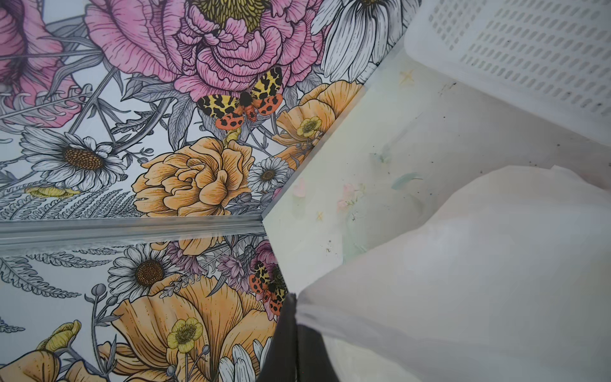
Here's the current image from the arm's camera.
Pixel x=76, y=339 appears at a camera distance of 347 millimeters.
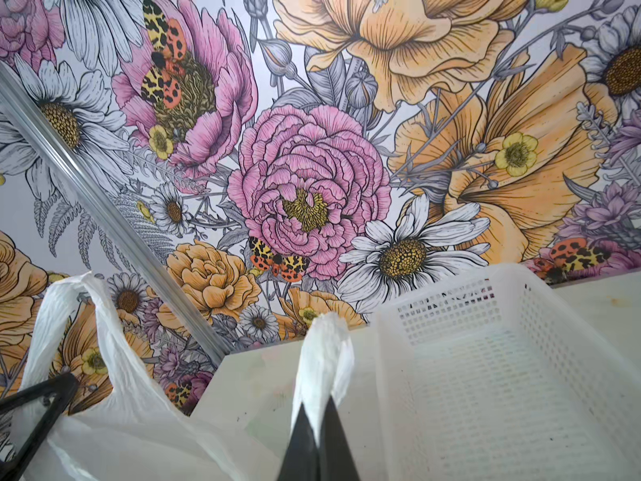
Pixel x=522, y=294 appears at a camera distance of 429 millimeters.
